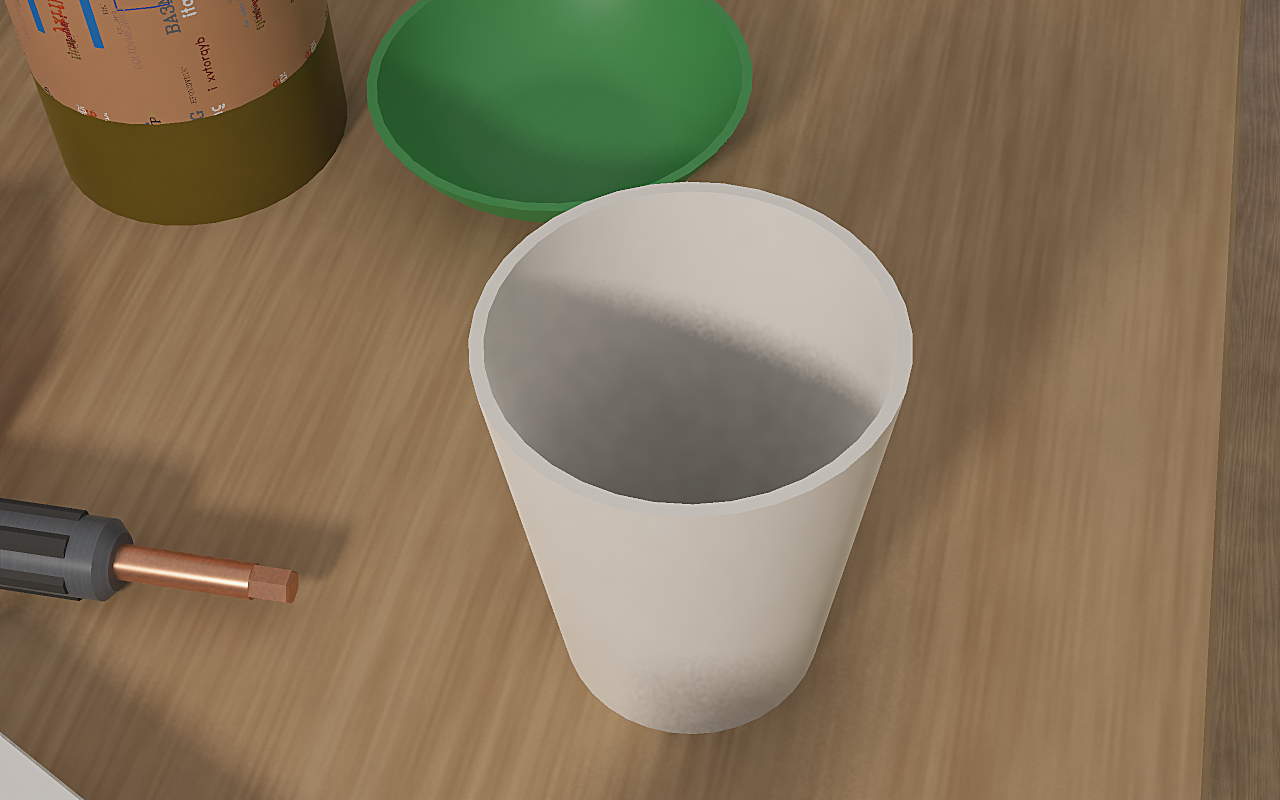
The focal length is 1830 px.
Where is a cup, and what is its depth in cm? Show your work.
Pixel: (691, 406)
Edge pixels: (578, 673), (746, 188)
Size in the image = sqrt((746 - 578)**2 + (673 - 188)**2) = 513 px
Actual size ~ 12.1 cm
Depth = focal length * actual size / size in the image = 1830 * 12.1 / 513 = 43.2 cm
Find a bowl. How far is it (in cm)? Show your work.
Pixel: (557, 97)
Edge pixels: (370, 111), (744, 111)
Size in the image = 744 - 370 = 374 px
Actual size ~ 10.8 cm
Depth = focal length * actual size / size in the image = 1830 * 10.8 / 374 = 52.8 cm
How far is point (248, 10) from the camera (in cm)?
49.5
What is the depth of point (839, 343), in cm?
39.9
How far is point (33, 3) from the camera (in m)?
0.487
